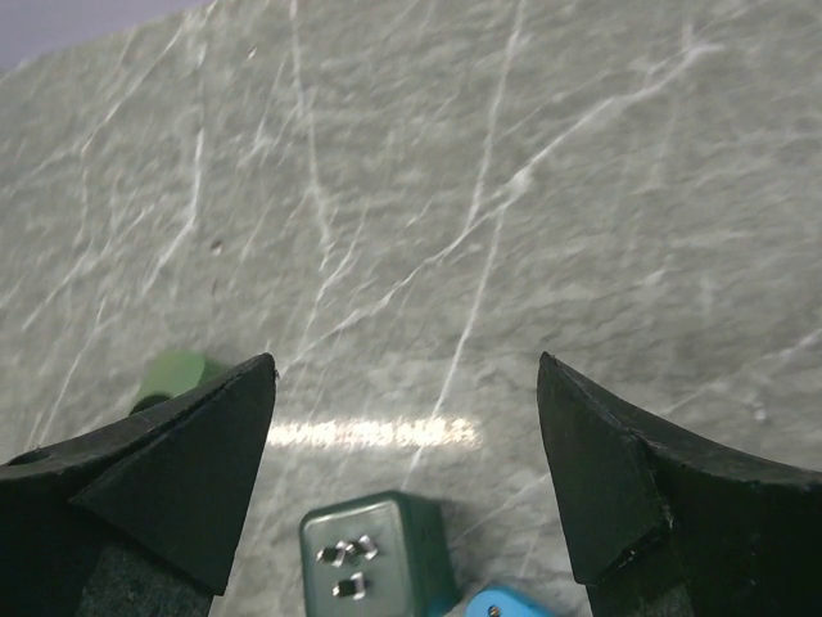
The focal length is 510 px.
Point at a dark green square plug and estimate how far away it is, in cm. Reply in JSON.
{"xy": [375, 549], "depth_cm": 22.2}
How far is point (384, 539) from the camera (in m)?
0.222
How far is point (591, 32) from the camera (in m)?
0.351
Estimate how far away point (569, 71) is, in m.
0.346
